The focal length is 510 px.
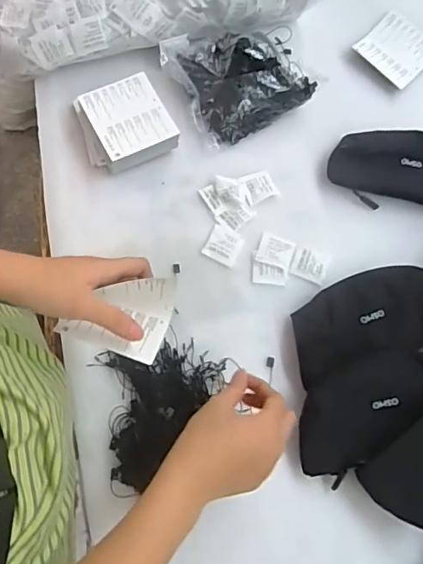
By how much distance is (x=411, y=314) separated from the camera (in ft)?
1.92

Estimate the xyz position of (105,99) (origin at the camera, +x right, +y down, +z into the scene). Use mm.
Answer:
(-130, -224, 597)

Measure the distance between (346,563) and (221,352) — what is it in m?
0.22

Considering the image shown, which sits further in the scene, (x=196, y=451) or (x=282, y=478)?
(x=282, y=478)

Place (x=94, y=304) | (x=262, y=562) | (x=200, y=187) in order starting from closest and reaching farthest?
(x=94, y=304) → (x=262, y=562) → (x=200, y=187)

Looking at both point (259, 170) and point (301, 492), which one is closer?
point (301, 492)

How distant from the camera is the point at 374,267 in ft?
2.03

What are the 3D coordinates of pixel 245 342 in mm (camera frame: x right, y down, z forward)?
(36, 66, 573)

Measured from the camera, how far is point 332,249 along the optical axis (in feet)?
2.03

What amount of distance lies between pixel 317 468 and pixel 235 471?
13.9 cm

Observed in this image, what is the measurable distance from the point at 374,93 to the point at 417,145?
0.12 metres

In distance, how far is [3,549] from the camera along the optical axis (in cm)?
34.2

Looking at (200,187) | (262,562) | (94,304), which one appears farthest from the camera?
(200,187)

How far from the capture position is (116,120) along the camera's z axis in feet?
1.94

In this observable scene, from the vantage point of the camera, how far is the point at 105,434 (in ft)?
1.73

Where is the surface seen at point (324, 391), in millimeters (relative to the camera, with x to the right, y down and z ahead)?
(117, 112, 556)

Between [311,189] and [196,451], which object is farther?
[311,189]

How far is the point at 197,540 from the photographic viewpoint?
531 millimetres

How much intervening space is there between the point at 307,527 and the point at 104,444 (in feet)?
0.70

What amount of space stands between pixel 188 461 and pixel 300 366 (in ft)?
0.64

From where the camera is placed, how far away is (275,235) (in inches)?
24.16

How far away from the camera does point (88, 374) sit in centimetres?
53.5

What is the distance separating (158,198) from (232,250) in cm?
11.1
